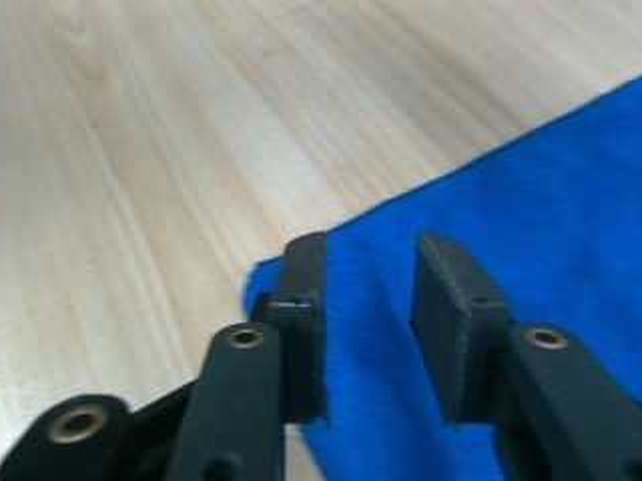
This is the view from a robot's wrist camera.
the cloth at [614, 201] z distance from camera (centimeters): 14.4
lens-to-pixel [552, 381] distance (centimeters): 5.8
pixel [191, 41] range from camera (centimeters): 20.7
pixel [81, 307] range from camera (centimeters): 14.4
pixel [492, 71] depth estimate (centimeters): 18.2
